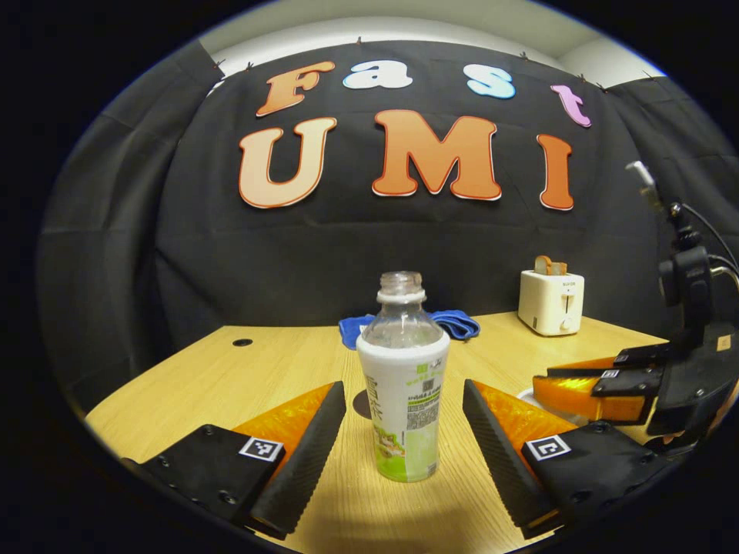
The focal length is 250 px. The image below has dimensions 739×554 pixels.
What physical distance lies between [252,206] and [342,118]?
0.387 meters

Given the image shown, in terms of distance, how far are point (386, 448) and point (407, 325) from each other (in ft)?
0.408

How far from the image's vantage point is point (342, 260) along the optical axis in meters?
0.664

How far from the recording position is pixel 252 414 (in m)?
0.293

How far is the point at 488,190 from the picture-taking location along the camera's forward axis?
0.617 metres

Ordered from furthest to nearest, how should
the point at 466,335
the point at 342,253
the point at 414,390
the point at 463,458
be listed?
the point at 342,253, the point at 466,335, the point at 463,458, the point at 414,390

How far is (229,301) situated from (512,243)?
0.887m

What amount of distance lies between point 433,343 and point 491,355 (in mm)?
397

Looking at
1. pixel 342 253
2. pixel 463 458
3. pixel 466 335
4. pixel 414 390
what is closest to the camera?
pixel 414 390

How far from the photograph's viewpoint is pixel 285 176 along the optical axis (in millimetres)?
605

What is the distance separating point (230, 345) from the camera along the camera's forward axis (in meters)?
0.557

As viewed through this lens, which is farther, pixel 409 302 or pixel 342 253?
pixel 342 253

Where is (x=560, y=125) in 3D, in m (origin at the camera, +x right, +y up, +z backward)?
(0.696, 0.679, -0.544)

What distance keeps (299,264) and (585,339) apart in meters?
0.793

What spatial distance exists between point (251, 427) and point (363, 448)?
221 millimetres

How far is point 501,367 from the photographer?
1.280ft

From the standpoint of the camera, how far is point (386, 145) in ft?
1.915

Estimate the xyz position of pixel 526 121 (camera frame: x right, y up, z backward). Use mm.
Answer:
(512, 624, -550)

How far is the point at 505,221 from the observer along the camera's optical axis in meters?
0.630

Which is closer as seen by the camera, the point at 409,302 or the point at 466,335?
the point at 409,302

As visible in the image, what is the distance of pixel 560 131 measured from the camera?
0.551 metres

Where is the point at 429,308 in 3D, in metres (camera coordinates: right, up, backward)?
(0.178, -0.108, -0.708)
